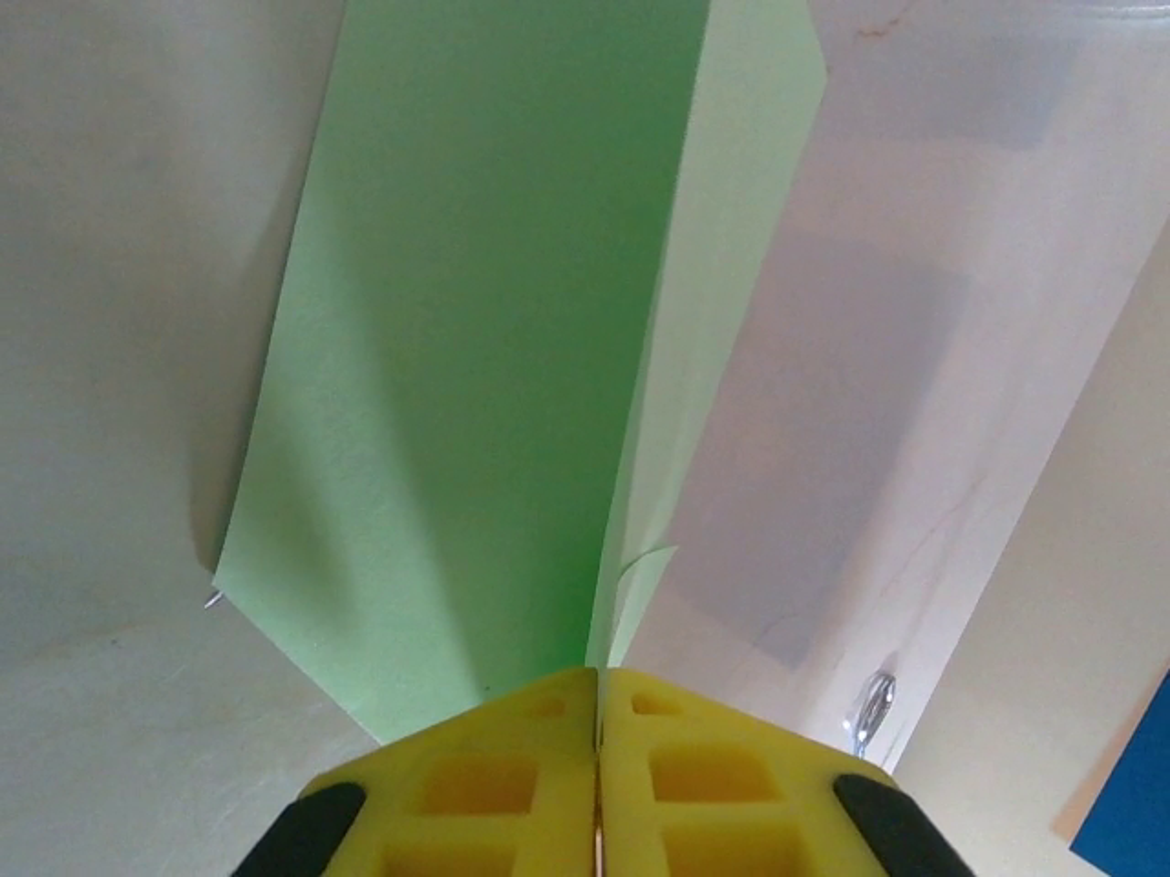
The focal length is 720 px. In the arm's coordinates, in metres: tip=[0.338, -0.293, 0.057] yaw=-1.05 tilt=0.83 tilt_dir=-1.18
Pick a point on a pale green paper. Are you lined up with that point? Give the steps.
Pale green paper: pixel (761, 68)
Going straight down, the gripper lands at: (441, 585)
Error right in the image ≈ 0.076 m
Error up in the image ≈ 0.068 m
Image right, in the arm's axes = (cos(yaw), sin(yaw)) = (cos(-1.05), sin(-1.05)) = (0.498, -0.867)
Image up, in the arm's axes = (-sin(yaw), cos(yaw)) = (0.867, 0.498)
Move = error right * image right + error up * image up = 0.076 * (0.498, -0.867) + 0.068 * (0.867, 0.498) = (0.097, -0.032) m
Target = tip + move = (0.338, -0.293) + (0.097, -0.032) = (0.435, -0.325) m
Distance to move = sqrt(0.097^2 + (-0.032)^2) = 0.102 m
Lined up (within 0.02 m)? 0.102 >= 0.02, so no
